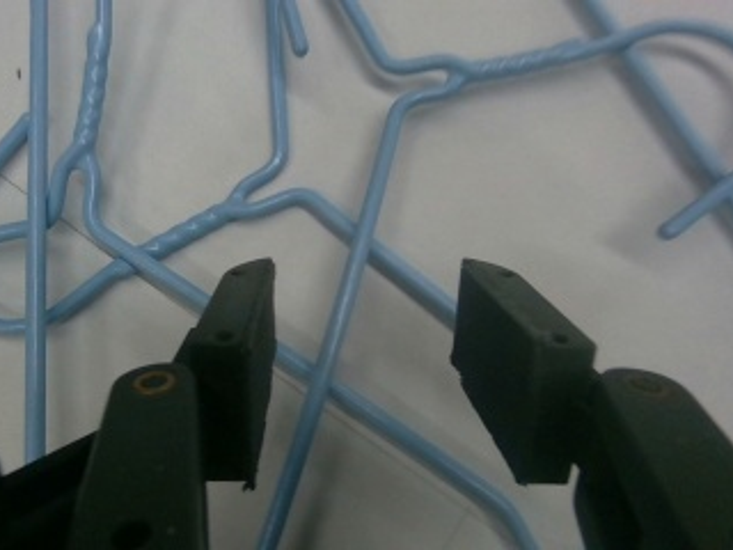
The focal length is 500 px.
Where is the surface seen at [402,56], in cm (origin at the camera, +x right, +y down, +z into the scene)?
(1.0, -6.4, 14.7)

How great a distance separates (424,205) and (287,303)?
0.047 metres

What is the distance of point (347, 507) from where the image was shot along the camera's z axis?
12.7 cm

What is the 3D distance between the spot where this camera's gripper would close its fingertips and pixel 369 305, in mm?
22

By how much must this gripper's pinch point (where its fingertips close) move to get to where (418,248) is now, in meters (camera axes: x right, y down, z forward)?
(0.015, -0.014, 0.025)

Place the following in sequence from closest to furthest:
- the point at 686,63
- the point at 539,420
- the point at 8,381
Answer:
the point at 539,420, the point at 8,381, the point at 686,63

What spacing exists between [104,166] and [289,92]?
58 millimetres

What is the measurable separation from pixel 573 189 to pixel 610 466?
96mm

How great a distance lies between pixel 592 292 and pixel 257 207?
0.305 ft

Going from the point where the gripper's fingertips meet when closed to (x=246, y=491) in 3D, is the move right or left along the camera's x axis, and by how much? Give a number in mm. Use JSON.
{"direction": "left", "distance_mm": 30}

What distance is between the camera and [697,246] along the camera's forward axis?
14.3cm

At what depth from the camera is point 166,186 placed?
0.448 ft

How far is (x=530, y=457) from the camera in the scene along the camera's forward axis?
76 millimetres

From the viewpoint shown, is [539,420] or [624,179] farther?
[624,179]

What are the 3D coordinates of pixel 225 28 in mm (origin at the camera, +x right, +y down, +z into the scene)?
(-42, -74, 145)

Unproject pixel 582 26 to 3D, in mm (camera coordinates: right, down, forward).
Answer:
(63, -73, 151)

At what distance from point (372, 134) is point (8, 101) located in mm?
108

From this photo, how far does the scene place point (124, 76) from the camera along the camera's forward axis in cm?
14.1

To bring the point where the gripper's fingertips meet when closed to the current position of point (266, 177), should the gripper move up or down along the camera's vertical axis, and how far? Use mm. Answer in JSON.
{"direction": "up", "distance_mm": 34}

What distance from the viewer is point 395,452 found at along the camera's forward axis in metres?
0.129

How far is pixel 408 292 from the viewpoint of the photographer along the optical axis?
0.136 metres

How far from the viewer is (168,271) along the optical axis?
5.18 inches

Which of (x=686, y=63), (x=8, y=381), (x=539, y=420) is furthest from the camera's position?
(x=686, y=63)

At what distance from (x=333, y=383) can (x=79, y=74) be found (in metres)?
0.117

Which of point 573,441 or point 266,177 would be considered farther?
point 266,177

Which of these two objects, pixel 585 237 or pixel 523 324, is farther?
pixel 585 237

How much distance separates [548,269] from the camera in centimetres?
13.9
